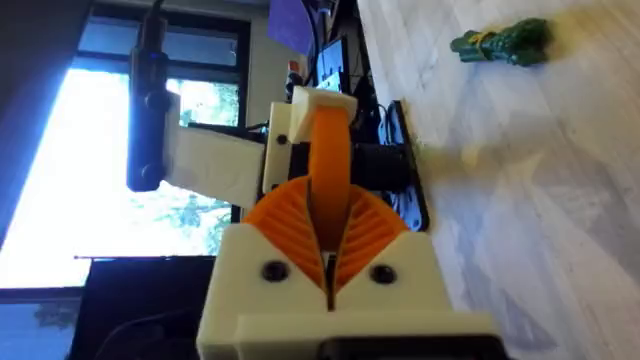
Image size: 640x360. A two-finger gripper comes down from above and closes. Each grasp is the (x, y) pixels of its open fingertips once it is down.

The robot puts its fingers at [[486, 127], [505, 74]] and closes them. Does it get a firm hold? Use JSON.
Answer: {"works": false, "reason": "misses"}

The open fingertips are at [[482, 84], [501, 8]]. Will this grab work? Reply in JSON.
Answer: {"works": true}

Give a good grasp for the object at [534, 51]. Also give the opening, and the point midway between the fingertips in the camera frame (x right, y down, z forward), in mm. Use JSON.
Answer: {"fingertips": [[493, 74], [505, 19]], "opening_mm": 44, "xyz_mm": [147, -107, 307]}

